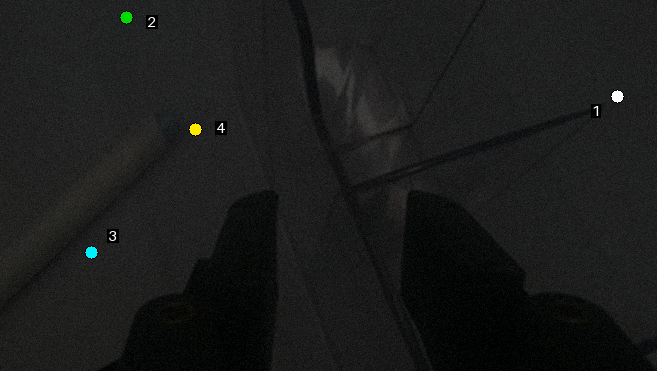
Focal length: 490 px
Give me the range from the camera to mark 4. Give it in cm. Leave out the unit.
18
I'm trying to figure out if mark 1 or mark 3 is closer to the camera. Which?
mark 3
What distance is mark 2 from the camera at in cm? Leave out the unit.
20
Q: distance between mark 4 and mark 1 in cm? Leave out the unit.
17
